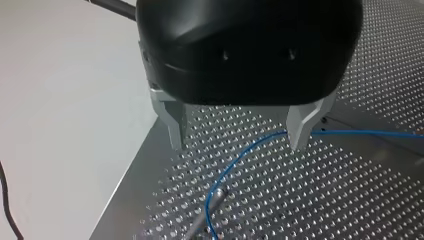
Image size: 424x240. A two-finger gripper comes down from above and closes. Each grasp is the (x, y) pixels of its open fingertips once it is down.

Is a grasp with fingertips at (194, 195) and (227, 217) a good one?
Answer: Yes

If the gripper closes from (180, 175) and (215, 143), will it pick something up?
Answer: No

